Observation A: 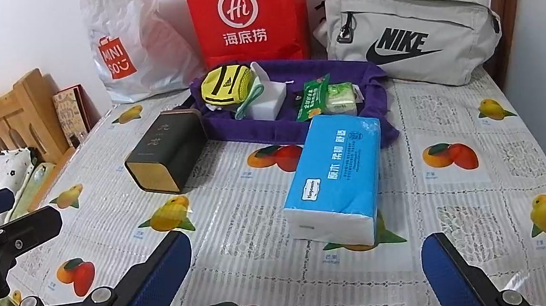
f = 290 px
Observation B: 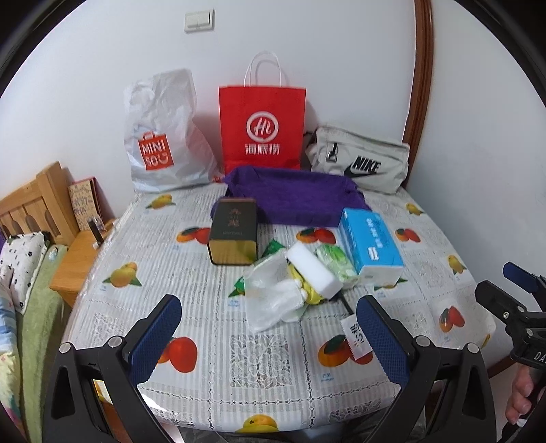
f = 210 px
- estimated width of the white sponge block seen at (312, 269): 3 centimeters
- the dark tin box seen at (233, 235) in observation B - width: 8 centimeters
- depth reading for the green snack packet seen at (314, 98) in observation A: 48 centimeters
